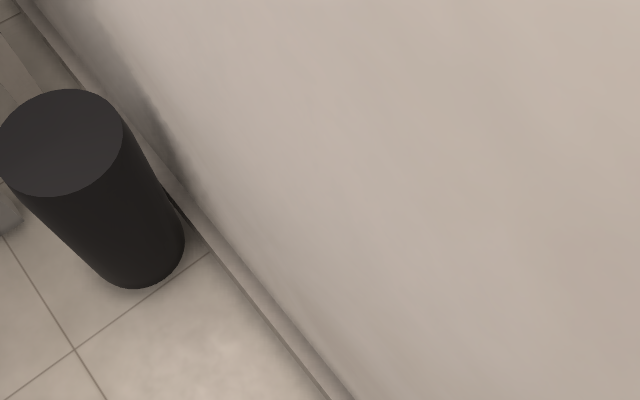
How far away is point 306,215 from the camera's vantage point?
48.0 centimetres

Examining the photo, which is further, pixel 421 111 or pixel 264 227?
pixel 264 227

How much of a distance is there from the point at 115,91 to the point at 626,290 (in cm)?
100.4

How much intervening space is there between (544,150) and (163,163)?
0.994 m

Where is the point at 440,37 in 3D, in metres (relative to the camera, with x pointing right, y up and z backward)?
(0.042, 0.057, -0.196)

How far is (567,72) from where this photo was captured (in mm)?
160

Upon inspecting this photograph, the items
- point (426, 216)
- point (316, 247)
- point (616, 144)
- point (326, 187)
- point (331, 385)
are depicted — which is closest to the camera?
point (616, 144)

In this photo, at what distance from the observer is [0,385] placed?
99.5cm

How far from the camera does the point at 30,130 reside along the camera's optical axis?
29.81 inches

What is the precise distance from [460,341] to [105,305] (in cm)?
86.5

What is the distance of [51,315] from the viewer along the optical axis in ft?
3.446

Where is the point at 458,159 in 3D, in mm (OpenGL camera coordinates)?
(58, 17, -234)

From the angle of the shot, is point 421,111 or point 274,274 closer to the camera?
point 421,111

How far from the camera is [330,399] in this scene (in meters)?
0.934

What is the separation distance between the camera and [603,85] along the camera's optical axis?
0.153 meters

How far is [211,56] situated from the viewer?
0.426m

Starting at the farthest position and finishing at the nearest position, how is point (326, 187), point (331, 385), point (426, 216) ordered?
point (331, 385) > point (326, 187) > point (426, 216)

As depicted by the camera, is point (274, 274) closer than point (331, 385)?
Yes

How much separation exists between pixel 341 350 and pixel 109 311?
1.732ft

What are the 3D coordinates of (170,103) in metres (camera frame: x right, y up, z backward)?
(-0.180, 0.116, -0.674)

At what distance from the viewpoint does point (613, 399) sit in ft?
0.816

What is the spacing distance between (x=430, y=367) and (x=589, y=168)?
0.313 m

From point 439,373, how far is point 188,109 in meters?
0.375
